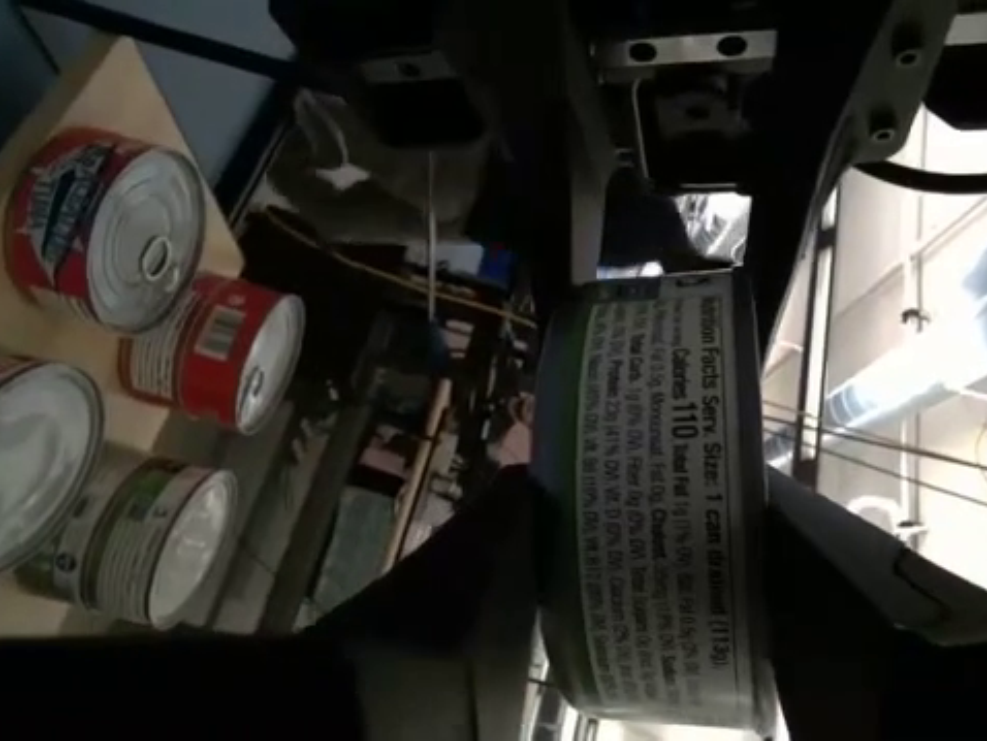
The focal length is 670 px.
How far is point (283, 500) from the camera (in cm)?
296.9
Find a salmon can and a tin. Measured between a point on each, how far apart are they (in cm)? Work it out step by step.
Salmon can: at (106, 203), depth ≈ 25.9 cm
Tin: at (1, 409), depth ≈ 23.5 cm
Offset across the image ≈ 8.2 cm
Depth offset = 25.9 − 23.5 = 2.4 cm
Distance = √(offset across the image² + depth offset²) = √(8.2² + 2.4²) = 8.5 cm
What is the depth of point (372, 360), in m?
2.83
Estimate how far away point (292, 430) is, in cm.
304.4
